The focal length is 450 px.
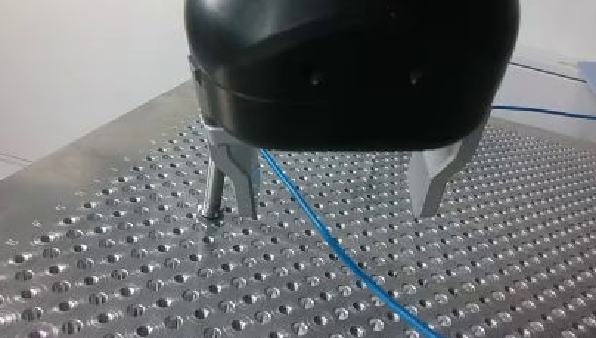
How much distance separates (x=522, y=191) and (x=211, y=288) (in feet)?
1.16

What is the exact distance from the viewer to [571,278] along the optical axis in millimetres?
330

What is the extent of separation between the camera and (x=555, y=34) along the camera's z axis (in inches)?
46.56

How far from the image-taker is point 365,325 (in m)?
0.24

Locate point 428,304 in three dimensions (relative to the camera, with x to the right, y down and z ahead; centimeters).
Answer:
(8.0, 8.3, 27.2)

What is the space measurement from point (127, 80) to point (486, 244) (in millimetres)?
1197

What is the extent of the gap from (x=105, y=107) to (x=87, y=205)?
1.18 m

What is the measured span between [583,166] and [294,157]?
0.40 metres

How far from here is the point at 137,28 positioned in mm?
1243

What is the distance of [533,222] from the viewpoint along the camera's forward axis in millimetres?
401

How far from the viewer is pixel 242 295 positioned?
245 mm

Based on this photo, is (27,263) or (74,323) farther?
(27,263)

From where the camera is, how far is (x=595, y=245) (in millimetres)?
384

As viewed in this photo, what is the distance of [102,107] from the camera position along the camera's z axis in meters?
1.37

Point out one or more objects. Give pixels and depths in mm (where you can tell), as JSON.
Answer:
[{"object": "blue cable", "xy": [332, 244]}, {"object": "upright post", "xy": [213, 189], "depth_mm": 298}, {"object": "desk", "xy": [133, 290], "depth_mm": 233}]

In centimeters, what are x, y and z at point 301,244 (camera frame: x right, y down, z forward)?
(0.2, 5.1, 29.9)

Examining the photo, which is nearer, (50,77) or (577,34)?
(577,34)

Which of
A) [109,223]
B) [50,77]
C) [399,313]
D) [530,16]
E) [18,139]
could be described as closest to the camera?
[399,313]
